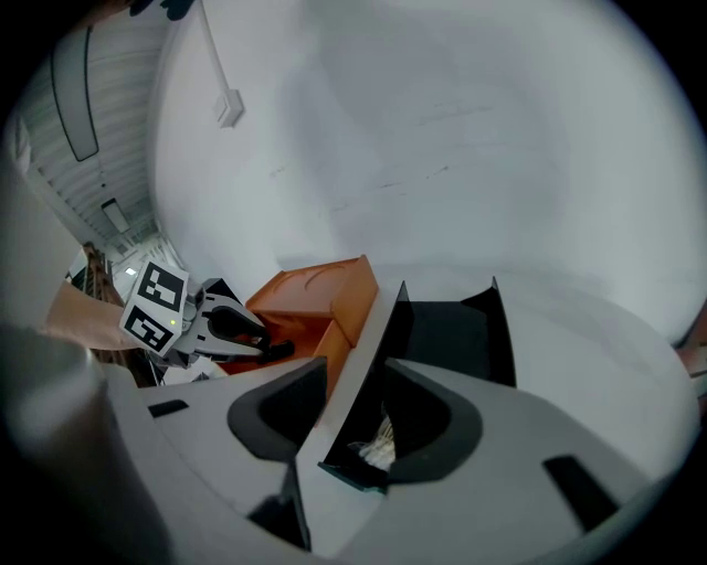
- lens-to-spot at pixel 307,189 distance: 0.364 m
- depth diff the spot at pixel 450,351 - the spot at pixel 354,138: -0.078 m
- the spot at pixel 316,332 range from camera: 0.270 m
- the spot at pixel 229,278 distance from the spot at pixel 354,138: 1.238 m
